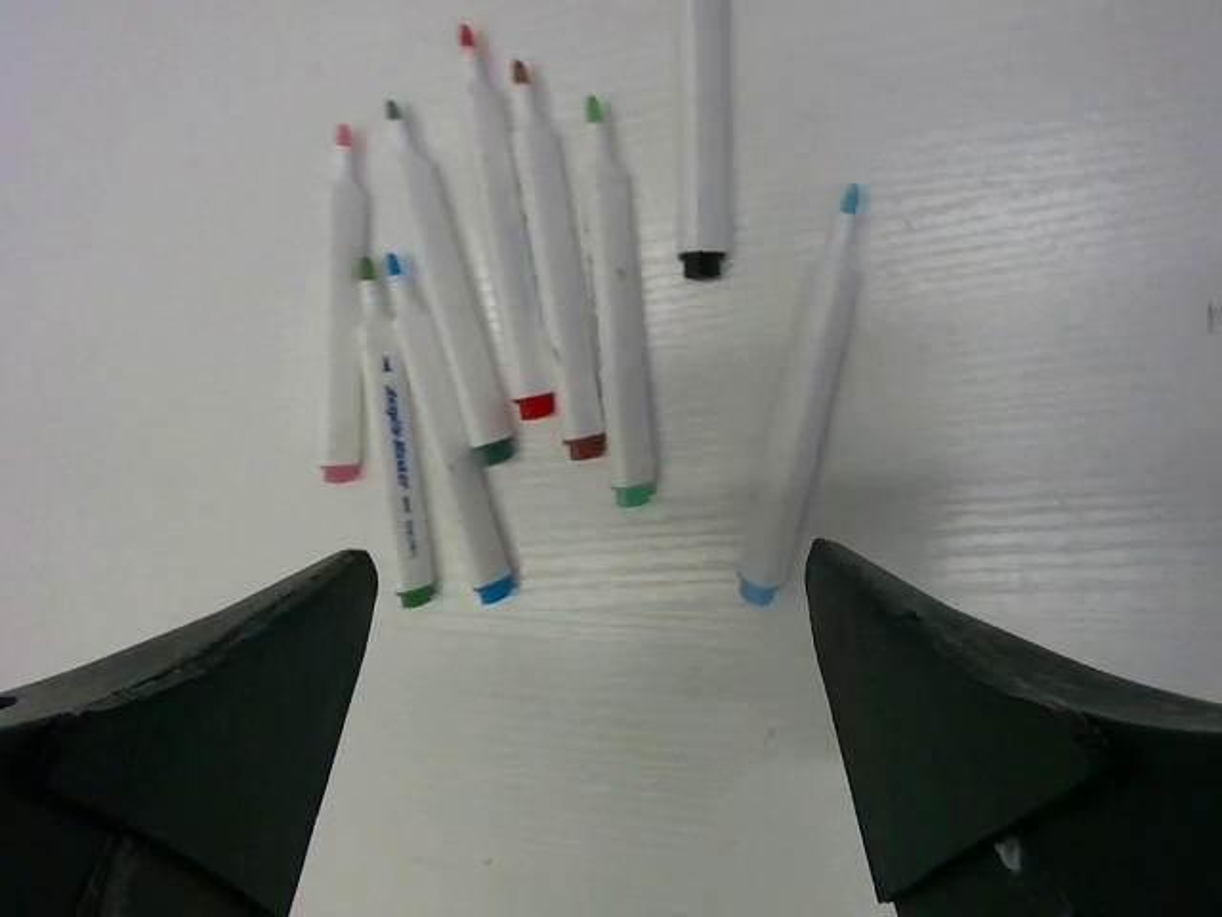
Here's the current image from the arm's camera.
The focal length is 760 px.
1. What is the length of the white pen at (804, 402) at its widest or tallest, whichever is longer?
115 millimetres
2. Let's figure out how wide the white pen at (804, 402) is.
15 millimetres
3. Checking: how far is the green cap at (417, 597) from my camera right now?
252 millimetres
